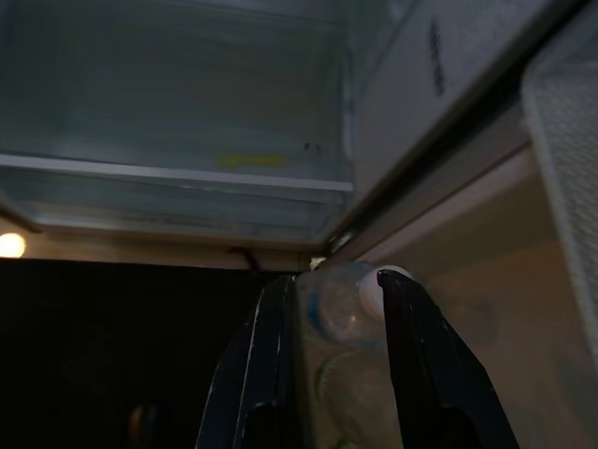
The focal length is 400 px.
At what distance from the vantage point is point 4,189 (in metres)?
0.53

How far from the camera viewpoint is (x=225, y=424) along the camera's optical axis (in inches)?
2.49

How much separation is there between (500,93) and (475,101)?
0.02 metres

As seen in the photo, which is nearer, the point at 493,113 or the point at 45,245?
the point at 493,113

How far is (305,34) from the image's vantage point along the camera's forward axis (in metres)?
0.58

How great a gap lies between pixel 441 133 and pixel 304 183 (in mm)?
208

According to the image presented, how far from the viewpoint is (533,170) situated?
210 mm

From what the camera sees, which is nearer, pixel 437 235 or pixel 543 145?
pixel 543 145

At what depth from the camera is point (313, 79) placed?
645 mm

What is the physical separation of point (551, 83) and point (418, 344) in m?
0.18

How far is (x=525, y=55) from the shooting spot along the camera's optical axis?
0.22 m

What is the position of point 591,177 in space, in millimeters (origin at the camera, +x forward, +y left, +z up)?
(187, -139, 22)

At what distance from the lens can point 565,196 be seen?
0.19 metres

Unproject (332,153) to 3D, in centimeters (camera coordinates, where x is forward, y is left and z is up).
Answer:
(59.1, -5.0, 10.5)

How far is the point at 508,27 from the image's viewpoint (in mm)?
224

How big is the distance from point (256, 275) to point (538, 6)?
626 millimetres

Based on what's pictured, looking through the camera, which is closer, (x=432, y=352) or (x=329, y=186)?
(x=432, y=352)
